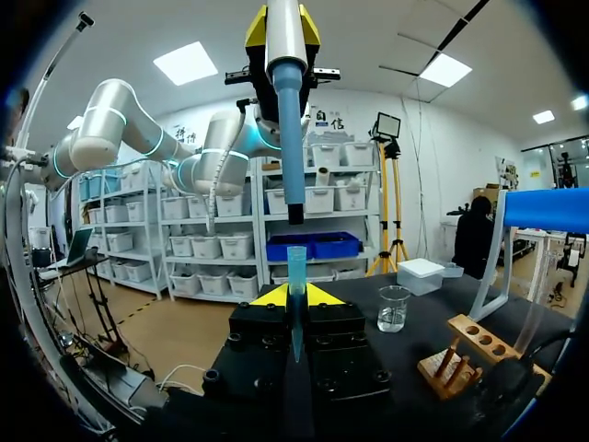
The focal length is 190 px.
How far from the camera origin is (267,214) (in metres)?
1.865

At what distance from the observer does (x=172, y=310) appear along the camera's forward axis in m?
1.576

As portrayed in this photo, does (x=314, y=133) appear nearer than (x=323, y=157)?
No

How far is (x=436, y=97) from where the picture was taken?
6.591ft

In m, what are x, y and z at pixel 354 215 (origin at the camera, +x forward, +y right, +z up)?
(1.757, 0.524, 0.001)

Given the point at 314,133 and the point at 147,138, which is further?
the point at 314,133

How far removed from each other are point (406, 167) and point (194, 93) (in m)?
3.020

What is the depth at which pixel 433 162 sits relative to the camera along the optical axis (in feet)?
7.387

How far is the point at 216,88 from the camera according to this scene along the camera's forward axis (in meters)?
1.992

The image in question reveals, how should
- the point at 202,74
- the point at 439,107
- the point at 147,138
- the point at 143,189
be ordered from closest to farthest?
the point at 147,138 → the point at 202,74 → the point at 143,189 → the point at 439,107

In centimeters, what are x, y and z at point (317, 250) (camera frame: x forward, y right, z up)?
(171.9, 17.6, -32.1)

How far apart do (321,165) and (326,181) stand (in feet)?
0.833

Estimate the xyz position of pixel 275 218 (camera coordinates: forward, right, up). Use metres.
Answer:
(1.767, -0.207, -0.032)

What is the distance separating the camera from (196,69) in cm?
147.3

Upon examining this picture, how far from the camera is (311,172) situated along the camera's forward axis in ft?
5.684

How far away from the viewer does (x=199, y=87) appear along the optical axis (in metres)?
1.857

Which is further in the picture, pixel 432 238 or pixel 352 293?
pixel 432 238

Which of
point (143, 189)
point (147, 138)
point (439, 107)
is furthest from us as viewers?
point (439, 107)

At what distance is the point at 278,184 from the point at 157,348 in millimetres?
2070

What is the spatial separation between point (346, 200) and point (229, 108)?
1.994m

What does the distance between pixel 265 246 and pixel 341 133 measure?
5.393ft

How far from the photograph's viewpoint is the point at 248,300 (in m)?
1.788

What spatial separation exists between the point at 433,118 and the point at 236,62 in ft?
9.552
